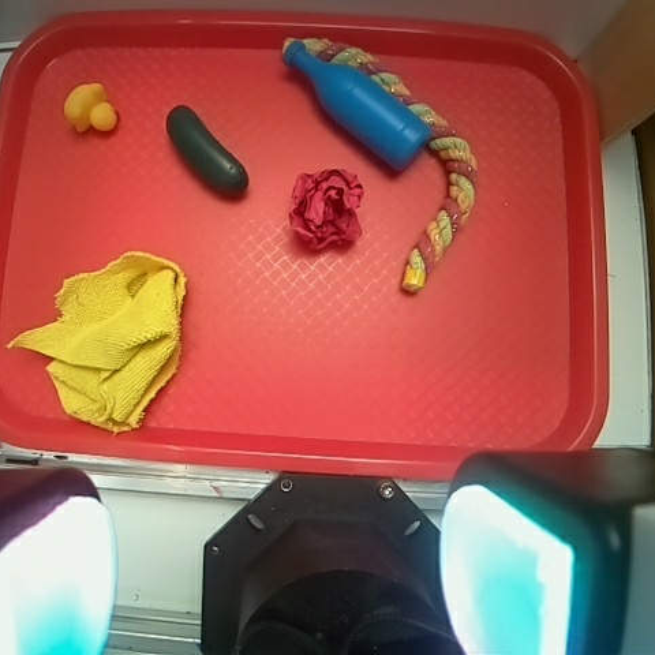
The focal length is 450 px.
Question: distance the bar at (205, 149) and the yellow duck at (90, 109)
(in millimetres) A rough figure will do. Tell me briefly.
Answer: Just about 86 mm.

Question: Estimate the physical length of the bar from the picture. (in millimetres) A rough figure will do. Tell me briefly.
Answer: 73 mm or so.

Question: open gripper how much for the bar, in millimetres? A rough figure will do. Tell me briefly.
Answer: 25 mm

